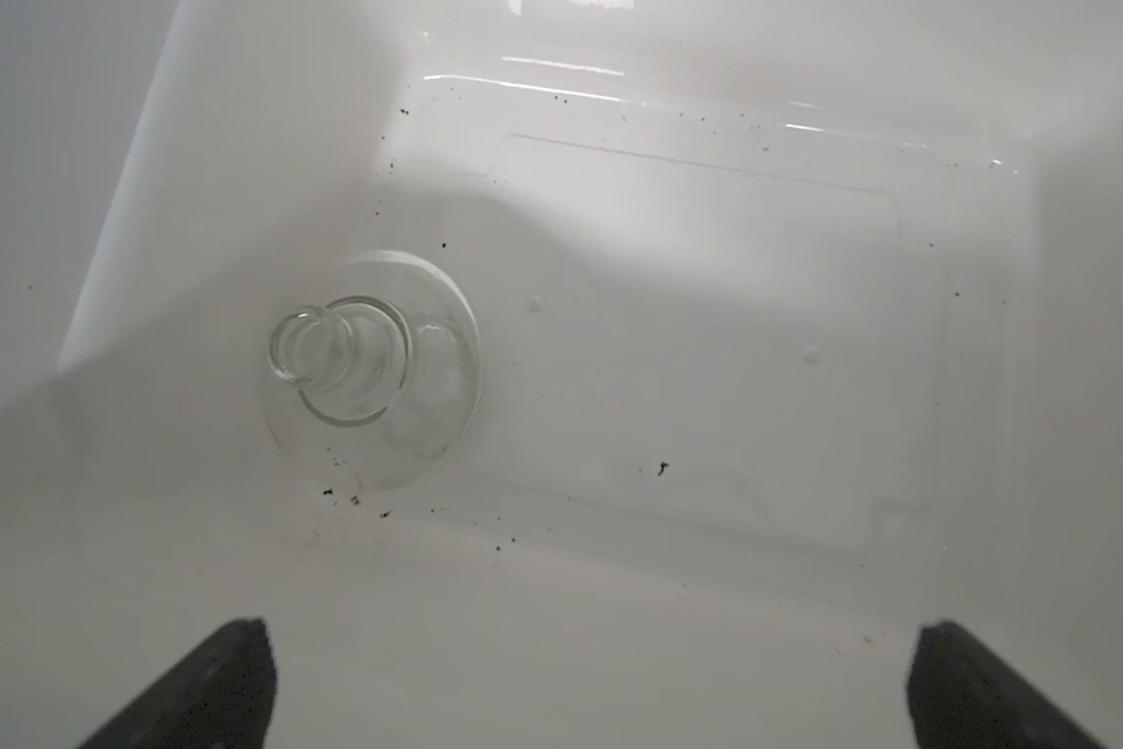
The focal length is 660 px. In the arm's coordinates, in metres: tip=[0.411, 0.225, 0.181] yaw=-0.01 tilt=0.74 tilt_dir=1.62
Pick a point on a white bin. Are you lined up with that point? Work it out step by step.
White bin: at (944, 95)
Spot straight below the gripper: (611, 547)
Offset right in the image ≈ 0.133 m
Offset up in the image ≈ 0.157 m
Image right, in the arm's axes = (cos(yaw), sin(yaw)) = (cos(-0.01), sin(-0.01)) = (1.000, -0.010)
Image up, in the arm's axes = (-sin(yaw), cos(yaw)) = (0.010, 1.000)
Move = offset right * image right + offset up * image up = 0.133 * (1.000, -0.010) + 0.157 * (0.010, 1.000) = (0.135, 0.156) m
Goal = tip + move = (0.411, 0.225) + (0.135, 0.156) = (0.546, 0.381) m
Length of the move = sqrt(0.135^2 + 0.156^2) = 0.206 m
Lined up (within 0.02 m)? 0.206 >= 0.02, so no
